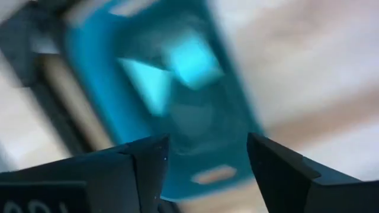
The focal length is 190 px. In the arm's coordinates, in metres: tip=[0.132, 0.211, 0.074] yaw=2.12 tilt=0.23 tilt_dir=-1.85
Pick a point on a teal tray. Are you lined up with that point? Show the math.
Teal tray: pixel (178, 106)
Spot straight below the gripper: (215, 112)
Offset right in the image ≈ -0.038 m
Offset up in the image ≈ 0.005 m
Image right, in the arm's axes = (cos(yaw), sin(yaw)) = (cos(2.12), sin(2.12)) = (-0.522, 0.853)
Image up, in the arm's axes = (-sin(yaw), cos(yaw)) = (-0.853, -0.522)
Move = offset right × image right + offset up × image up = -0.038 × (-0.522, 0.853) + 0.005 × (-0.853, -0.522) = (0.016, -0.035) m
Goal = tip + move = (0.132, 0.211) + (0.016, -0.035) = (0.148, 0.176) m
Length of the move = √(0.016² + (-0.035)²) = 0.038 m
Lined up (within 0.02 m)? 0.038 ≥ 0.02, so no
